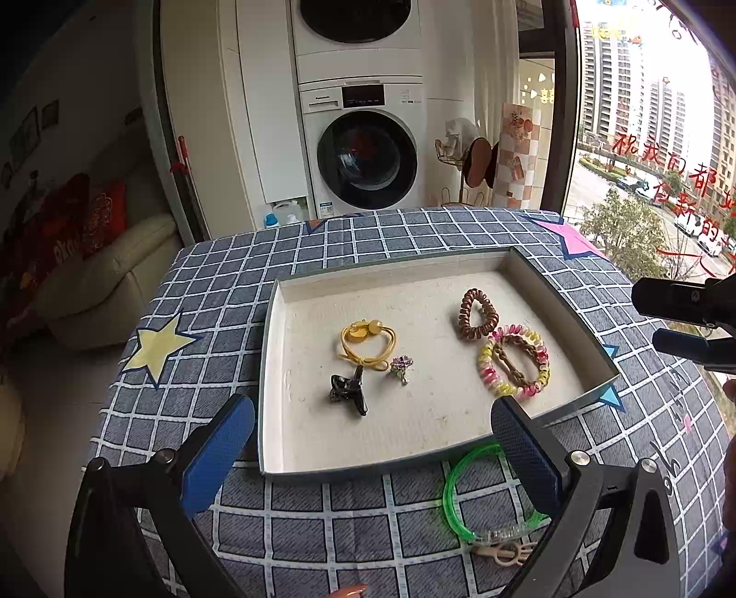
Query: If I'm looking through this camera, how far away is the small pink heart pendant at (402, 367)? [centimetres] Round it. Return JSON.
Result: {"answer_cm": 22}
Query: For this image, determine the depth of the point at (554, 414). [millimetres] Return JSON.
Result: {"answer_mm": 170}
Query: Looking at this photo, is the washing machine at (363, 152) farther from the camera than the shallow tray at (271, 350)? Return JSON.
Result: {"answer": true}
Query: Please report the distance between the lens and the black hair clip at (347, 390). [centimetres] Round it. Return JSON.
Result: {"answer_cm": 21}
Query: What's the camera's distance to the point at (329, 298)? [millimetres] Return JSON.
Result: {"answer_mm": 313}
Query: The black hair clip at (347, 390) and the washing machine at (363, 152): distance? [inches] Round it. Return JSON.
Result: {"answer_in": 49}
